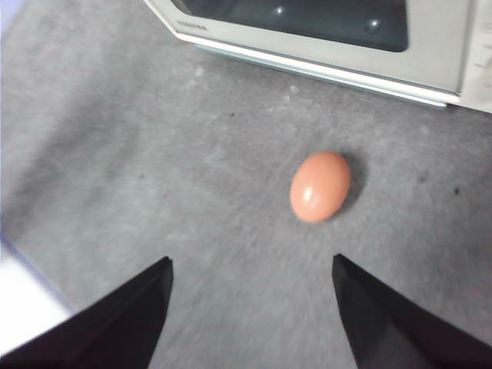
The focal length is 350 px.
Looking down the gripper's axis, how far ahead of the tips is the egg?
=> 14.4 cm
